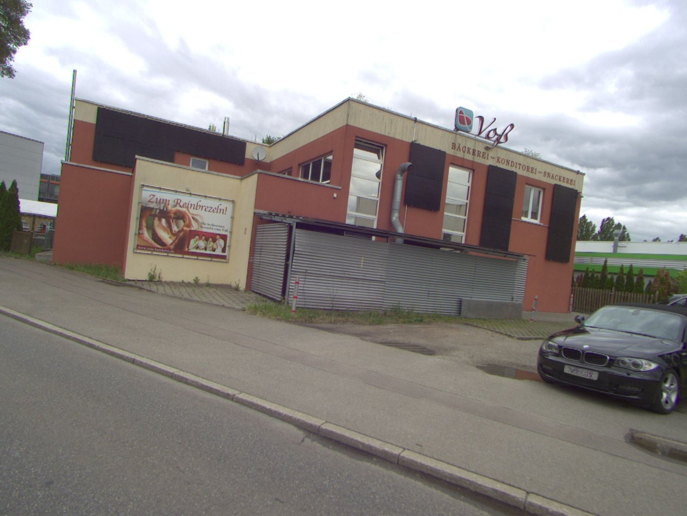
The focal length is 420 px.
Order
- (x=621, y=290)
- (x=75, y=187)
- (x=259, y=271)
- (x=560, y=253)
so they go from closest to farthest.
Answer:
1. (x=259, y=271)
2. (x=75, y=187)
3. (x=560, y=253)
4. (x=621, y=290)

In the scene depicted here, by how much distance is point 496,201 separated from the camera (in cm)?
1849

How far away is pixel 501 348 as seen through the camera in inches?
377

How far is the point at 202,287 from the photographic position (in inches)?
555

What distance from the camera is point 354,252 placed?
39.5 ft

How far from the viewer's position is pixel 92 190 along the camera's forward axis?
1679cm

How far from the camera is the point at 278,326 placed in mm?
9049

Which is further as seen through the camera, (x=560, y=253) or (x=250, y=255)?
(x=560, y=253)

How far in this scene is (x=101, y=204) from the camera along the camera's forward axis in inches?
668

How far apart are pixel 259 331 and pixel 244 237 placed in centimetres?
664

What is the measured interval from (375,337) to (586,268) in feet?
81.0

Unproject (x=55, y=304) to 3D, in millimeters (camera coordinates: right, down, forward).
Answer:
(-6131, 958, 8750)

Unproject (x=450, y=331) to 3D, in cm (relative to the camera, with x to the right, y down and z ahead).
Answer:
(275, 184, 1101)

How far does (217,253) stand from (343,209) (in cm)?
477

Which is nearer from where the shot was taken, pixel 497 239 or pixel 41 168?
pixel 497 239

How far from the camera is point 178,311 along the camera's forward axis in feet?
31.1

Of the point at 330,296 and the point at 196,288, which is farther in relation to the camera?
the point at 196,288

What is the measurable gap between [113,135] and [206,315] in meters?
13.9

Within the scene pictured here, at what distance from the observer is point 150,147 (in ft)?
65.3

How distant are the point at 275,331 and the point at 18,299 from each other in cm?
579

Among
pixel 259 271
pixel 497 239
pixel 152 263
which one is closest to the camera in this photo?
pixel 259 271

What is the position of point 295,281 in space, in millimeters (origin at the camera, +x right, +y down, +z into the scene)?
(-1292, 596, 11252)

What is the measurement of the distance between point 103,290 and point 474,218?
1411 centimetres
